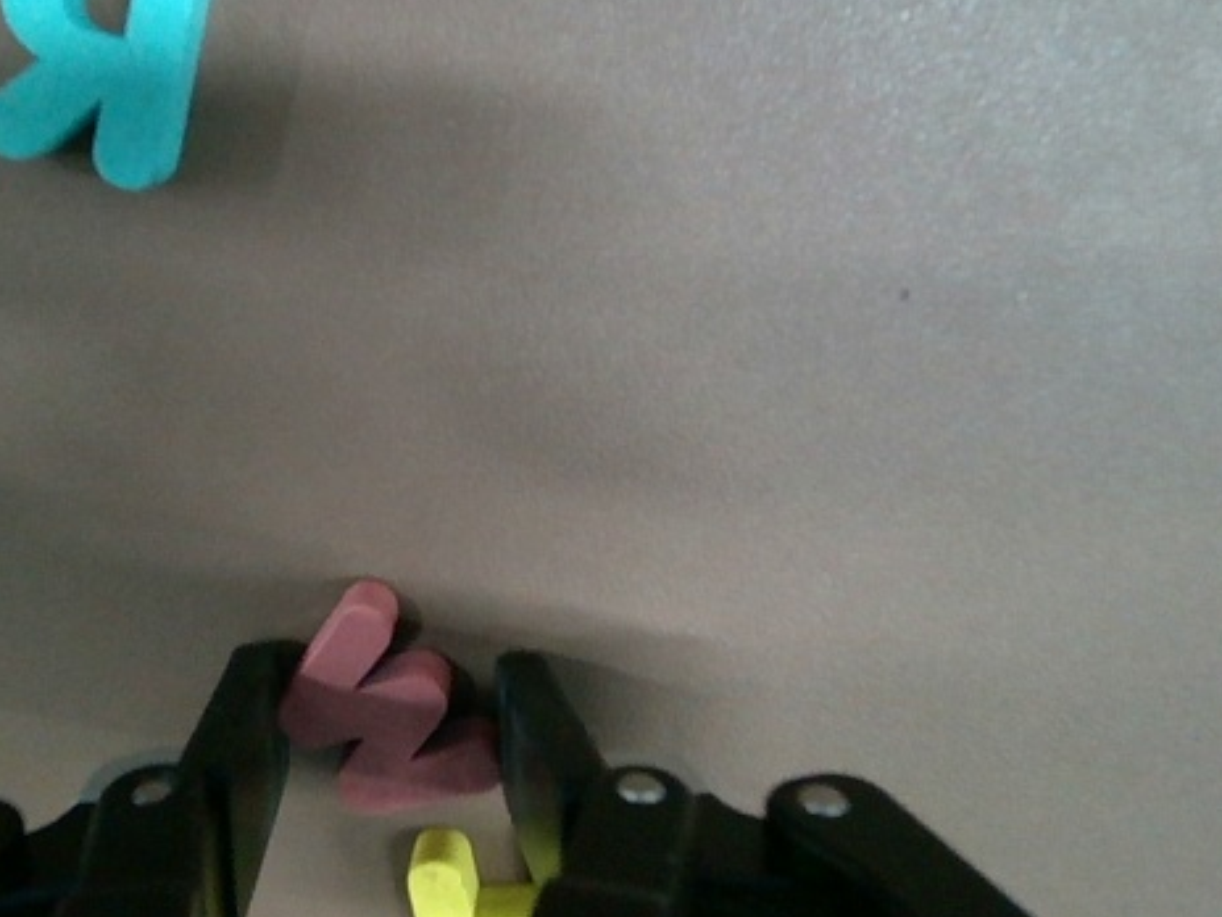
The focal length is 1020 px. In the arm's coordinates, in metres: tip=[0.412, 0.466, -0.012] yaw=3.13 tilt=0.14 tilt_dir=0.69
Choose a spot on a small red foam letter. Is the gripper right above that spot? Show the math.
Small red foam letter: pixel (383, 712)
Going straight down, the gripper lands at: (397, 694)
Offset right in the image ≈ 0.002 m
Offset up in the image ≈ 0.008 m
Image right, in the arm's axes = (cos(yaw), sin(yaw)) = (cos(3.13), sin(3.13)) = (-1.000, 0.012)
Image up, in the arm's axes = (-sin(yaw), cos(yaw)) = (-0.012, -1.000)
Move = offset right × image right + offset up × image up = 0.002 × (-1.000, 0.012) + 0.008 × (-0.012, -1.000) = (-0.002, -0.008) m
Target = tip + move = (0.412, 0.466) + (-0.002, -0.008) = (0.410, 0.458) m
Distance to move = √((-0.002)² + (-0.008)²) = 0.008 m
Lined up (within 0.02 m)? 0.008 < 0.02, so yes
